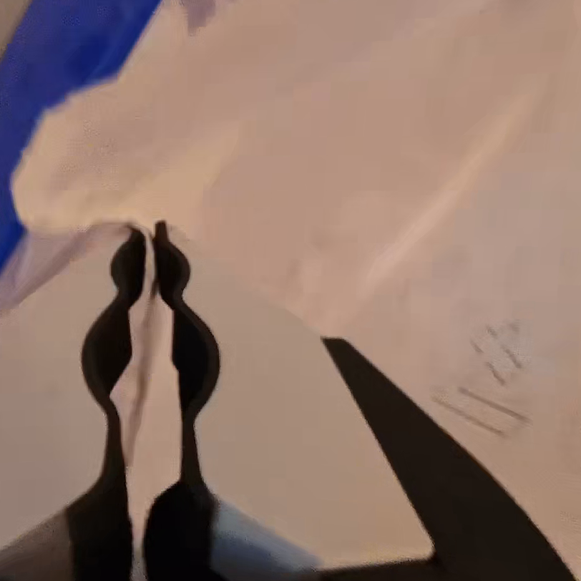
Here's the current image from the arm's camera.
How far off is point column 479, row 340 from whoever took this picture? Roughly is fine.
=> Estimated at 0.14 meters.
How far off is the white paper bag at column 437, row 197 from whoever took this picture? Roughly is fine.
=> Estimated at 0.13 meters.
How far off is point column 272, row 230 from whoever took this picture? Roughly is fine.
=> Estimated at 0.14 meters.
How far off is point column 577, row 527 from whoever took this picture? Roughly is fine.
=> Estimated at 0.13 meters.
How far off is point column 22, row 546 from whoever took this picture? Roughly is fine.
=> Estimated at 0.06 meters.
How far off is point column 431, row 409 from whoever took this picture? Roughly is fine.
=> Estimated at 0.16 meters.
